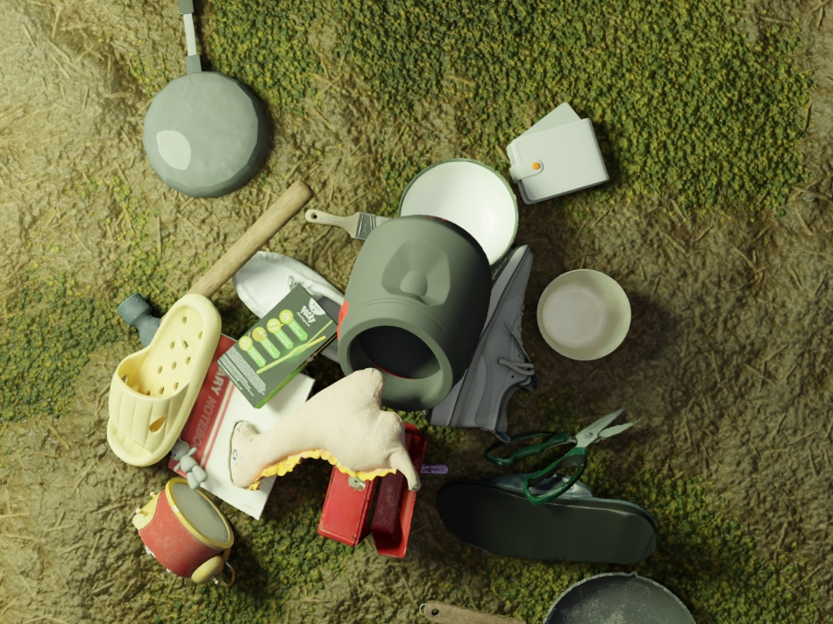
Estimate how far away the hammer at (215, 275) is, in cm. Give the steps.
Edge pixels: (131, 326), (309, 187)
Physical size across the view ~ 29.7 cm
Size in the image = sqrt((309 - 131)**2 + (326 - 187)**2) = 226 px
Focal length ~ 800 px
Distance = focal length * physical size / size in the image = 800 * 29.7 / 226 = 105.1 cm
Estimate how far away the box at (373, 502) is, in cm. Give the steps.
Edge pixels: (407, 423), (378, 553)
Physical size across the view ~ 17.1 cm
Size in the image = sqrt((407 - 378)**2 + (553 - 423)**2) = 133 px
Distance = focal length * physical size / size in the image = 800 * 17.1 / 133 = 102.9 cm
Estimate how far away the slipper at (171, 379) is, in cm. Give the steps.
Edge pixels: (197, 293), (123, 461)
Physical size across the view ~ 23.8 cm
Size in the image = sqrt((197 - 123)**2 + (461 - 293)**2) = 184 px
Distance = focal length * physical size / size in the image = 800 * 23.8 / 184 = 103.5 cm
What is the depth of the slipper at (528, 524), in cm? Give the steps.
Edge pixels: (436, 504), (656, 536)
Physical size across the view ~ 28.6 cm
Size in the image = sqrt((656 - 436)**2 + (536 - 504)**2) = 222 px
Distance = focal length * physical size / size in the image = 800 * 28.6 / 222 = 103.1 cm
